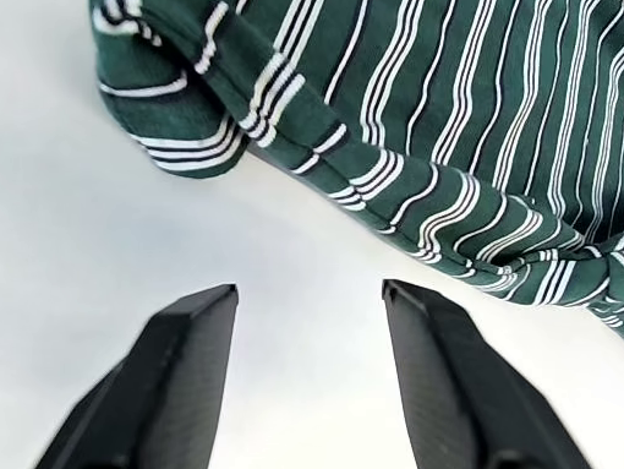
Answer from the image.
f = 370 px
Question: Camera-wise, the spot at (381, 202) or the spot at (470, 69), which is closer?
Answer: the spot at (381, 202)

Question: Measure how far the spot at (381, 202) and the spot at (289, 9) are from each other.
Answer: around 8.1 centimetres

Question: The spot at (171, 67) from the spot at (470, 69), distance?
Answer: around 14.8 centimetres

